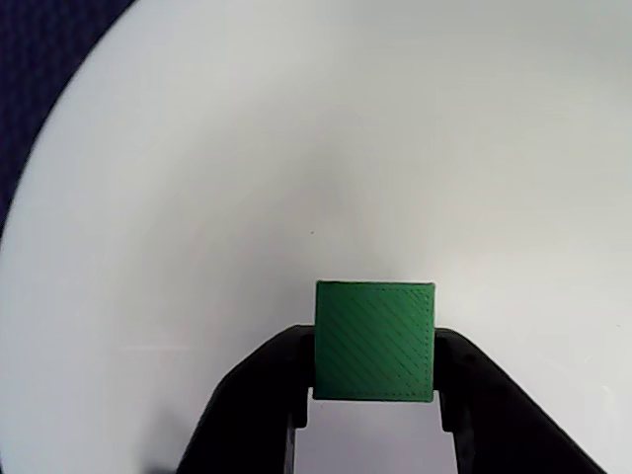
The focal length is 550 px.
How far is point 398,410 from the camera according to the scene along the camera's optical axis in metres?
0.125

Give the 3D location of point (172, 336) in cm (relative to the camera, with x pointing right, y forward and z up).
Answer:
(-4.9, 13.5, -2.7)

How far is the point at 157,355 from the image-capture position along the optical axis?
13.6cm

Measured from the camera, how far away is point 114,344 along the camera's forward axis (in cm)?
13.9

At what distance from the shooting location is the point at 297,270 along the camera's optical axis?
0.129 metres

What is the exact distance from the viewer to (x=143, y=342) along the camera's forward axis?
0.138m

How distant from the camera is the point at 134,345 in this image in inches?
5.43

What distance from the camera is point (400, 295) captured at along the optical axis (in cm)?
10.1

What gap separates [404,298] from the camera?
0.332 feet

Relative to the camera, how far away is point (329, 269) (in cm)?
12.9

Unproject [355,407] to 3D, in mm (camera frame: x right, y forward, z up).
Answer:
(0, 126, -42)
